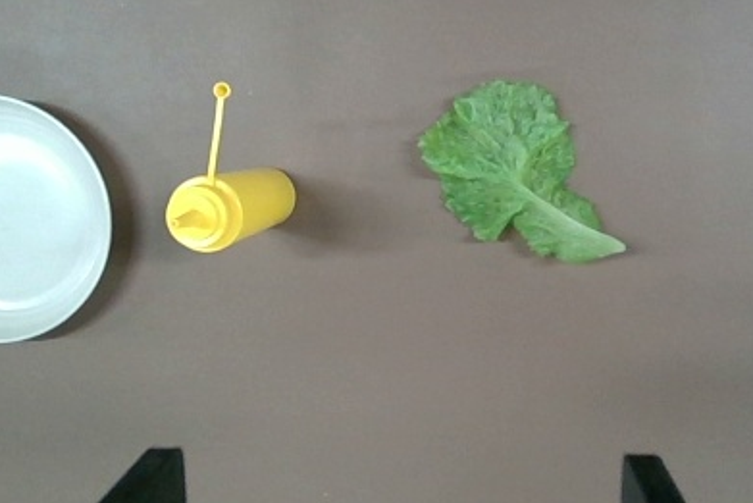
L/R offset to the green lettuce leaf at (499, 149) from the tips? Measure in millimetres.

45 mm to the right, approximately.

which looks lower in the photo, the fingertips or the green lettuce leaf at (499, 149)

In the photo, the fingertips appear lower than the green lettuce leaf at (499, 149).

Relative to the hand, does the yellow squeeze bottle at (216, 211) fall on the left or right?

Left, I think.

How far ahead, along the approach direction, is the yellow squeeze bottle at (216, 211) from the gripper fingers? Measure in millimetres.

About 291 mm, forward only.

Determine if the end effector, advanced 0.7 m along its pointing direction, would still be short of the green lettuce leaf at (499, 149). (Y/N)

N

